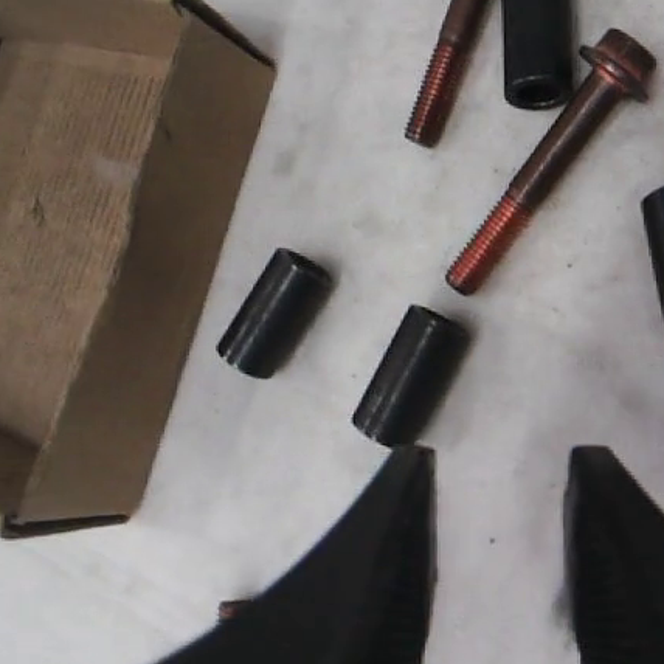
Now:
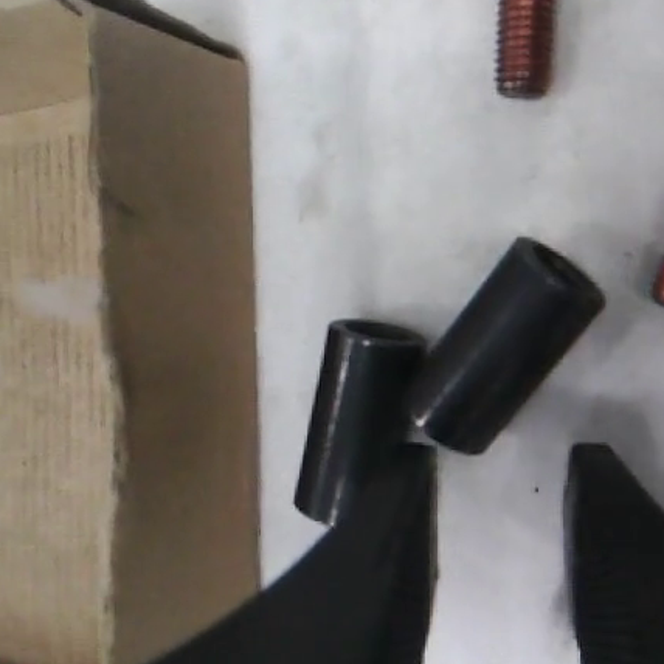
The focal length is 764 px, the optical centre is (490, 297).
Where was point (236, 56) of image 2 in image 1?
[270, 65]
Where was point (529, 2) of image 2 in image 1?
[435, 92]
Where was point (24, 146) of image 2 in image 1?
[120, 76]
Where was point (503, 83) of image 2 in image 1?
[408, 132]
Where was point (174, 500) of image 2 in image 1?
[138, 315]
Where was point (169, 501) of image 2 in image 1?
[135, 315]
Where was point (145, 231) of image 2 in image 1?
[175, 151]
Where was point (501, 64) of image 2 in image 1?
[411, 121]
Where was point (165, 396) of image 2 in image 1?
[154, 251]
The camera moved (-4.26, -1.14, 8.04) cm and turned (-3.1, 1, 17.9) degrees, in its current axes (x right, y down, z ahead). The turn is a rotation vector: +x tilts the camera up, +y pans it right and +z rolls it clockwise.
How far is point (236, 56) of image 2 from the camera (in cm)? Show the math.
Same point in image 1: (270, 65)
Lens distortion: small
Corrected for the turn = (270, 65) rotated by (3.1, -1, -17.9) degrees = (184, 102)
Disparity in x = 184 − 236 = -52 px
Pixels from centre = 184 − 490 = -306 px
Depth = (focal length × move right − pixels from centre × move ahead) ÷ disparity = (764 × (-4.26) − (-306) × 8.04) ÷ (-52) = (-3254.64 − (-2460.24)) ÷ (-52) = -794.4 ÷ (-52) = 15.3 cm
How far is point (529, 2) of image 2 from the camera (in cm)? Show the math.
Same point in image 1: (435, 92)
Lens distortion: small
Corrected for the turn = (435, 92) rotated by (3.1, -1, -17.9) degrees = (353, 77)
Disparity in x = 353 − 529 = -176 px
Pixels from centre = 353 − 490 = -137 px
Depth = (focal length × move right − pixels from centre × move ahead) ÷ disparity = (764 × (-4.26) − (-137) × 8.04) ÷ (-176) = (-3254.64 − (-1101.48)) ÷ (-176) = -2153.16 ÷ (-176) = 12.2 cm
